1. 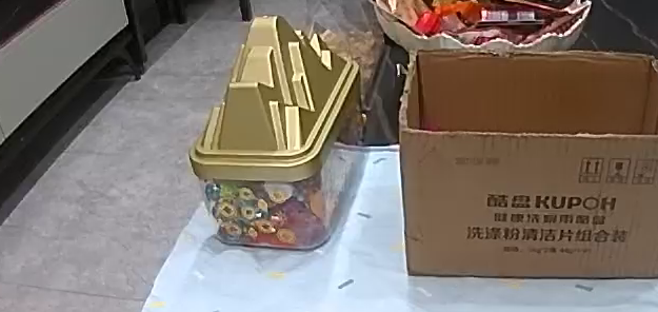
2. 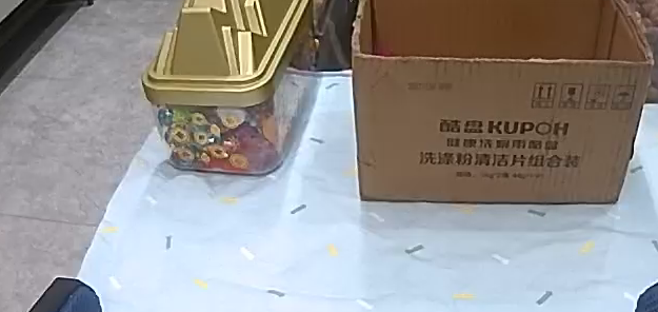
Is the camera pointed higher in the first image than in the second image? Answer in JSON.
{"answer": "yes"}
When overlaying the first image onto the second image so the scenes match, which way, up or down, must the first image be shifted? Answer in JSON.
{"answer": "up"}
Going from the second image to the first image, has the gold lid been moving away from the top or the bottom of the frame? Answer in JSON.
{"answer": "the top"}
